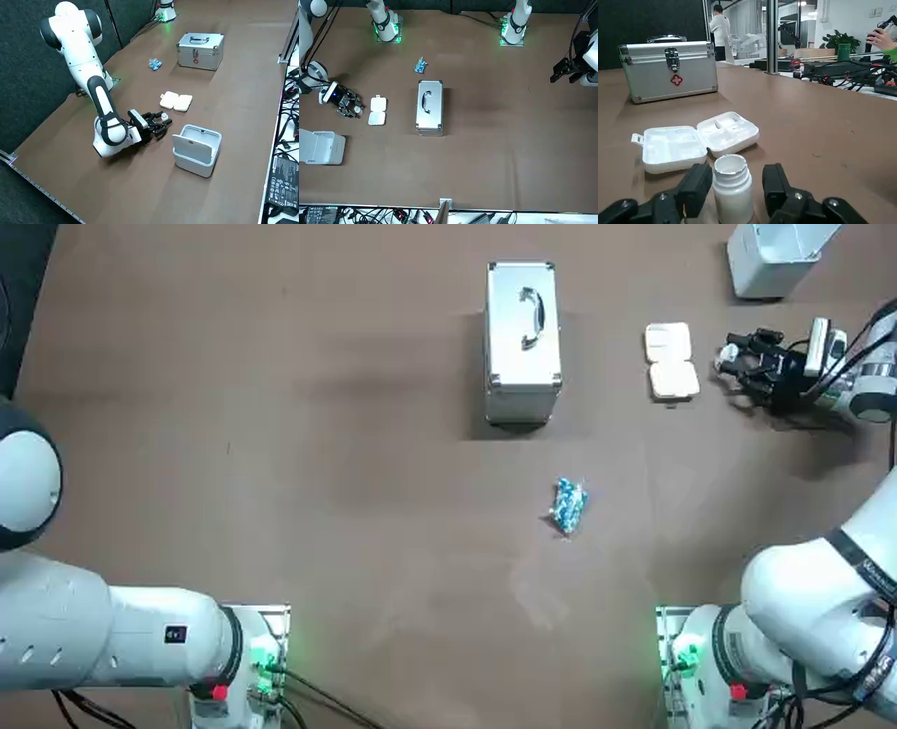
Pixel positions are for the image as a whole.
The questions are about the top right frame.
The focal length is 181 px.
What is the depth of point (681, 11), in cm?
163.1
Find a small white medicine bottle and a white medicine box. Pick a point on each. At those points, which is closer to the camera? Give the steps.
Small white medicine bottle: at (732, 186), depth ≈ 13.6 cm
White medicine box: at (696, 140), depth ≈ 26.7 cm
Compare the depths: 13.6 < 26.7
Closer to the camera: small white medicine bottle
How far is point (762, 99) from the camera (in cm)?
50.0
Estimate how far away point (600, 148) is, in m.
0.285
